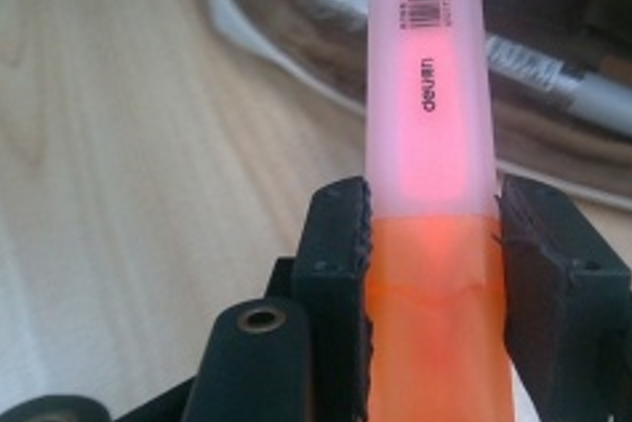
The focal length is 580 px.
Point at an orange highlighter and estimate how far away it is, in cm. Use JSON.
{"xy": [441, 396], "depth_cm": 7.5}
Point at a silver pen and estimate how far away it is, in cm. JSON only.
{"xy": [585, 94], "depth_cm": 15.6}
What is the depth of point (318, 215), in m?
0.082
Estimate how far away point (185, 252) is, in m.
0.158
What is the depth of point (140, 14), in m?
0.195
